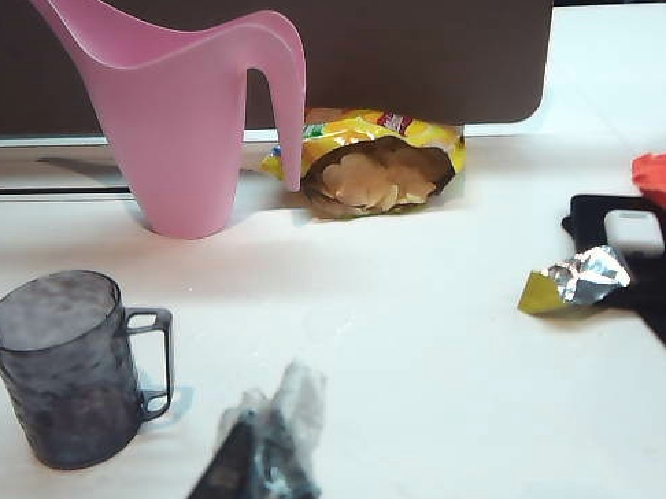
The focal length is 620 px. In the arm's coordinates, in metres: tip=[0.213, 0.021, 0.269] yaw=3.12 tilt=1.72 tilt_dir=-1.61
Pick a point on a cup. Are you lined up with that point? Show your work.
Cup: pixel (77, 366)
Spot straight below the gripper: below the image
Error right in the image ≈ -0.143 m
Error up in the image ≈ 0.213 m
Image right, in the arm's axes = (cos(yaw), sin(yaw)) = (cos(3.12), sin(3.12)) = (-1.000, 0.022)
Image up, in the arm's axes = (-sin(yaw), cos(yaw)) = (-0.022, -1.000)
Move = error right * image right + error up * image up = -0.143 * (-1.000, 0.022) + 0.213 * (-0.022, -1.000) = (0.138, -0.216) m
Target = tip + move = (0.213, 0.021) + (0.138, -0.216) = (0.351, -0.195) m
Distance to move = sqrt(0.138^2 + (-0.216)^2) = 0.256 m
Lined up (within 0.02 m)? 0.256 >= 0.02, so no
